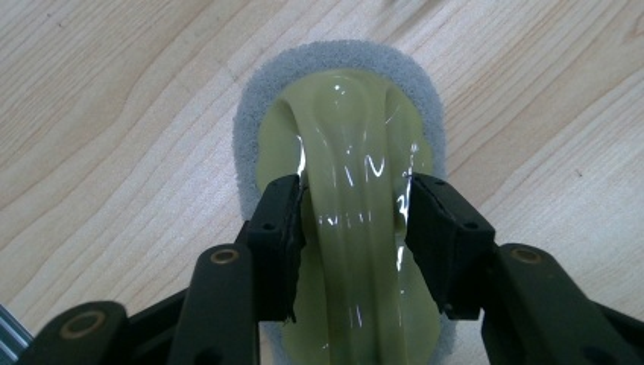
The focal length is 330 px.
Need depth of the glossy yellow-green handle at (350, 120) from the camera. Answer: 9.0 cm
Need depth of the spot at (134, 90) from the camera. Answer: 14.2 cm
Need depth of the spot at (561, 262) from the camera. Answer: 14.3 cm
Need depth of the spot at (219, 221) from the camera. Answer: 14.4 cm
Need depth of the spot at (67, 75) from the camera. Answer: 14.1 cm
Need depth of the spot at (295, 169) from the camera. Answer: 10.7 cm
